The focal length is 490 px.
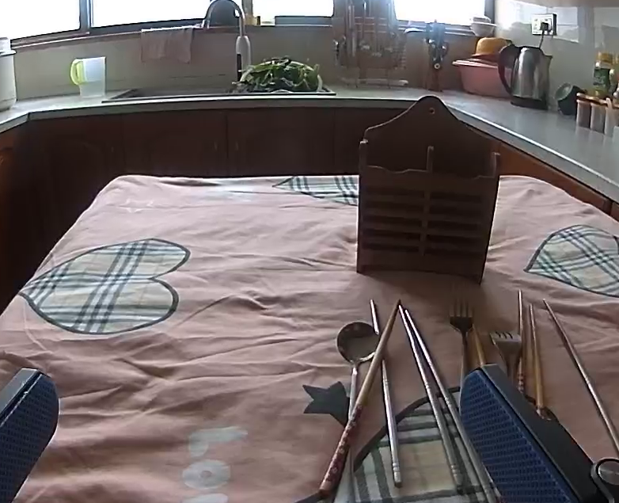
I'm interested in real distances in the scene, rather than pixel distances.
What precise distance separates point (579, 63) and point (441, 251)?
1444 mm

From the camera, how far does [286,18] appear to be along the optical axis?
2.002m

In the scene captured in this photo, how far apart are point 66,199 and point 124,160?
27.5 centimetres

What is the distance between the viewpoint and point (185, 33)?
1.871 meters

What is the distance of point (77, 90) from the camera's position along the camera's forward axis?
1.914 m

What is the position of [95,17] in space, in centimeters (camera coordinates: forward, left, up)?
(199.3, 100.9, 112.9)

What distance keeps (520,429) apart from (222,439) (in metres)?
0.248

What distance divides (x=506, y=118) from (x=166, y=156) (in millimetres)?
1079

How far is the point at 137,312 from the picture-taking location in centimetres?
42.3

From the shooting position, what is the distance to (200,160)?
1576mm

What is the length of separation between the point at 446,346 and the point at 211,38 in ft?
6.071

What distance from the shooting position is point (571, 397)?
12.99 inches

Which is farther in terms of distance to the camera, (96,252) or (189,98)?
(189,98)

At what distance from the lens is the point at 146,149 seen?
5.054 feet

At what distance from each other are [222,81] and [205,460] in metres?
1.895

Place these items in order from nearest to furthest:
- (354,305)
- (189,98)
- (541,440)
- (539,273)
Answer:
(541,440) < (354,305) < (539,273) < (189,98)

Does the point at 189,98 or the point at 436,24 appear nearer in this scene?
the point at 189,98

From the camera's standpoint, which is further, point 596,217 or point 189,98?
point 189,98

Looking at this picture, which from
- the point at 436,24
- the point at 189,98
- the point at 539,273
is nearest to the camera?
the point at 539,273

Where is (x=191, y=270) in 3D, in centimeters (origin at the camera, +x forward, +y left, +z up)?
(50.8, 12.5, -2.1)

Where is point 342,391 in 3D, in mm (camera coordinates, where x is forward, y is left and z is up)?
(346, -25, -102)

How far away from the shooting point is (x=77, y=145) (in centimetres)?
151.0

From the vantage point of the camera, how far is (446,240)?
50.2 cm
